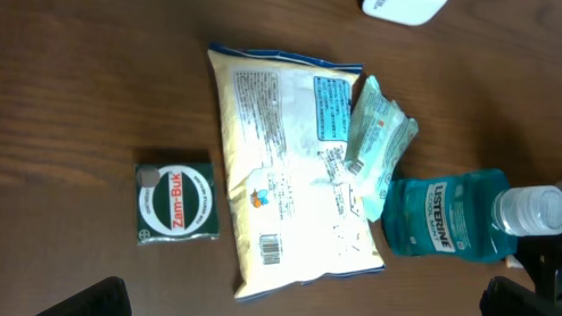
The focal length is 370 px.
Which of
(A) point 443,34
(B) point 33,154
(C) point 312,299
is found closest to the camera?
(B) point 33,154

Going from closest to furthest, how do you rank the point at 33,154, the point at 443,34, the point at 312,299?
the point at 33,154, the point at 312,299, the point at 443,34

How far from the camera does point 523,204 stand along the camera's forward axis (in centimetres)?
22.8

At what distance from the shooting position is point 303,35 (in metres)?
0.388

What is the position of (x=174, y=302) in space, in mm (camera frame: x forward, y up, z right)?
(304, -119, -87)

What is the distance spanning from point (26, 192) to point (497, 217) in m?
0.350

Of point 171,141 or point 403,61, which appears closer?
point 171,141

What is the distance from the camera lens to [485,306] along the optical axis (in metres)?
0.092

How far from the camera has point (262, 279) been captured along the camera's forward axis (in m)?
0.297

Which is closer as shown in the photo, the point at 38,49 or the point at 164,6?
the point at 38,49

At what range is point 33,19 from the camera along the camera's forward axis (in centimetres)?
31.6

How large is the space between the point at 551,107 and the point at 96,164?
55.5 cm

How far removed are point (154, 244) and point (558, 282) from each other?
0.342 metres

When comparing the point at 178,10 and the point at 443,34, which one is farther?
the point at 443,34

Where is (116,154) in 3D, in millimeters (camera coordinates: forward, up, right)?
(314, 3, -136)

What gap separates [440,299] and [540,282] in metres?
0.097

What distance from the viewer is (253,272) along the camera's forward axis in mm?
297

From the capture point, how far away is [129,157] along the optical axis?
316 mm

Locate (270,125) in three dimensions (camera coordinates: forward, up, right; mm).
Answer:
(300, 26, -8)

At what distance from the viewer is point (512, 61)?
0.477 meters

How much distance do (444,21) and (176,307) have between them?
1.436 feet

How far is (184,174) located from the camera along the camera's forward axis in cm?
30.2

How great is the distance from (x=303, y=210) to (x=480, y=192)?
13.8 cm
